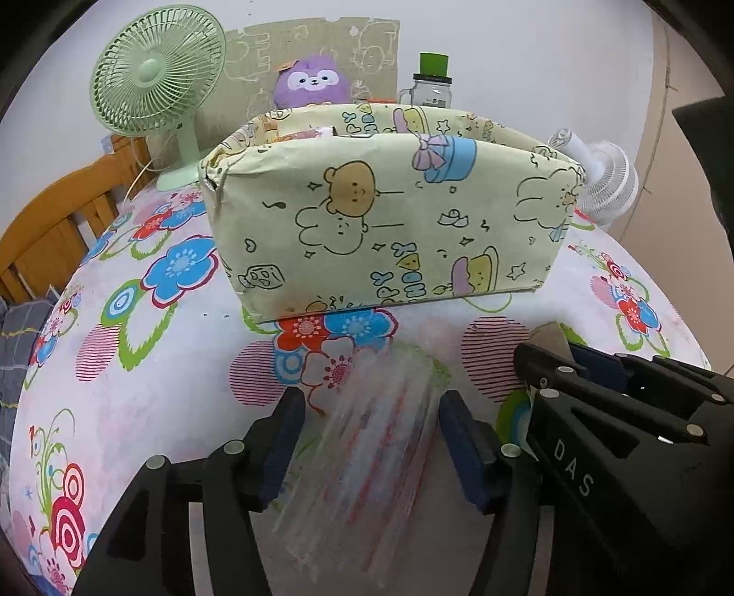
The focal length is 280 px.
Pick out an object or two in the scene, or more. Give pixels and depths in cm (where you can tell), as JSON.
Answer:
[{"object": "clear plastic packet", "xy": [367, 454]}, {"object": "table", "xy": [152, 367], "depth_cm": 13.5}, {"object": "green desk fan", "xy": [156, 87]}, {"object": "storage box", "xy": [390, 220], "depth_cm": 11.6}]

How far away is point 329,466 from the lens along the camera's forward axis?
108mm

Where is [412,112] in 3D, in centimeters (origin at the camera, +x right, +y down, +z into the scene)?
(3.8, -18.2, 19.5)

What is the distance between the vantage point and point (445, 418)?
0.106 metres

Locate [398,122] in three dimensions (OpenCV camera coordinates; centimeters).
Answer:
(2.5, -17.2, 20.1)

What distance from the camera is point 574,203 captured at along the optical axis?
0.121 metres

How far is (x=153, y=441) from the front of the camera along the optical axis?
4.17 inches

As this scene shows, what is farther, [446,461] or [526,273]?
[526,273]

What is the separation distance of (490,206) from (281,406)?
0.409 ft

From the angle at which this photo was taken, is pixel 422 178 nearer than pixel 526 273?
Yes

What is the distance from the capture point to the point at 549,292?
18.0 cm

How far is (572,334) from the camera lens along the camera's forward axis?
0.155 m

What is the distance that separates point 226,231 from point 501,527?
5.32 inches

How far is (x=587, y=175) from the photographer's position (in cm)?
50.0

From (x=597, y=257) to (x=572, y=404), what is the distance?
0.832 feet

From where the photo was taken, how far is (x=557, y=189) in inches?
4.42

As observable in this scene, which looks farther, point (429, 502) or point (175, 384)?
point (175, 384)

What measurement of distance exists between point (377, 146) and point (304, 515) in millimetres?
147
